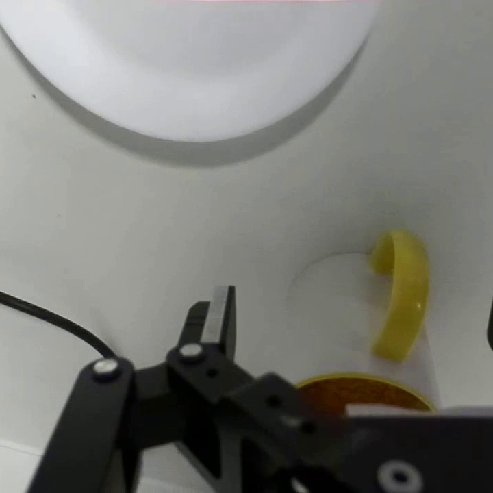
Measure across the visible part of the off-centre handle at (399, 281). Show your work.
Actual size ~ 6.2 cm
Endpoints: (398, 230), (401, 361)
Size in the image = sqrt((401 - 398)**2 + (361 - 230)**2) = 131 px
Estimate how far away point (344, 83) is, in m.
0.223
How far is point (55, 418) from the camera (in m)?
0.399
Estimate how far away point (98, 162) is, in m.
0.265
